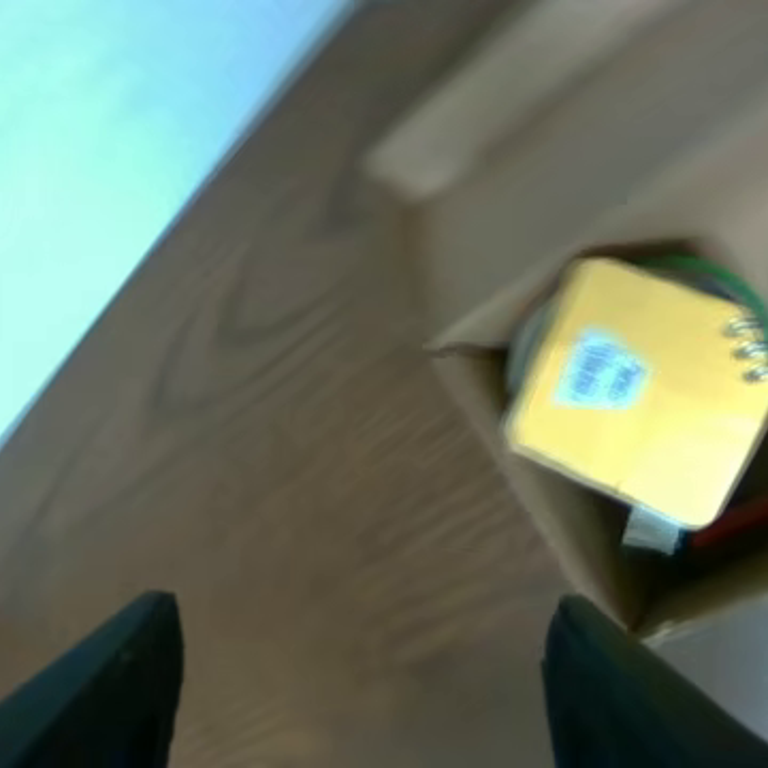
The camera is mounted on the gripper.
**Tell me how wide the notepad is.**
0.082m

